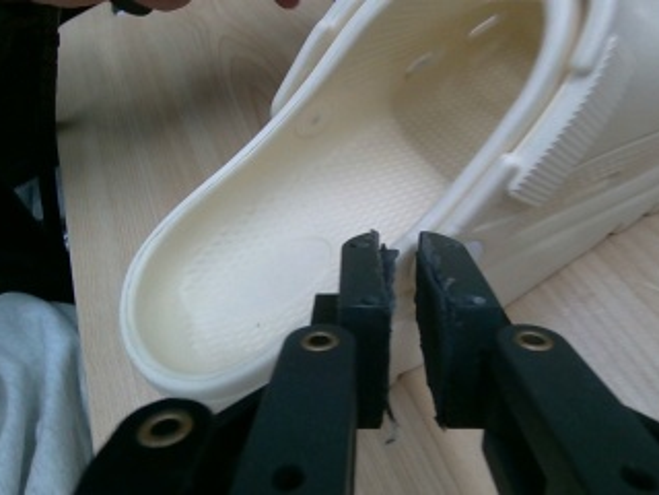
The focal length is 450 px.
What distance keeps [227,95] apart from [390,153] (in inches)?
5.29

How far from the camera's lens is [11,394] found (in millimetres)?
208

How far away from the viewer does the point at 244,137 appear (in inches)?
9.74

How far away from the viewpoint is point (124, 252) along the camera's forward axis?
0.754 feet

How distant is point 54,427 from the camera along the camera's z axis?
19.6cm

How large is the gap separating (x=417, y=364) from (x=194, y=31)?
0.283 meters

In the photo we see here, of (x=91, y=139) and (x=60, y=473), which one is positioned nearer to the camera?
(x=60, y=473)

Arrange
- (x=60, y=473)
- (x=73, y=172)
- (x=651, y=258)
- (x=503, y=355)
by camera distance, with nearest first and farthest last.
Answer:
(x=503, y=355), (x=651, y=258), (x=60, y=473), (x=73, y=172)

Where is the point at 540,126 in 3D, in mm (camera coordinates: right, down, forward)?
(45, -26, 91)

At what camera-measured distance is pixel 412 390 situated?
15.2cm

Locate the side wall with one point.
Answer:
[396, 258]

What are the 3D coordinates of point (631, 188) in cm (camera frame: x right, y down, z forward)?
(9.8, -1.9, 13.7)

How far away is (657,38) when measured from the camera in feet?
0.350

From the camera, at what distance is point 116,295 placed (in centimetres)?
21.6

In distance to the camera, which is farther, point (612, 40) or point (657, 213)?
point (657, 213)

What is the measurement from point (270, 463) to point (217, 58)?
29.2 cm

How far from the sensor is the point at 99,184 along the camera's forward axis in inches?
10.42

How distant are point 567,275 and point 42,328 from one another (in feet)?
0.789
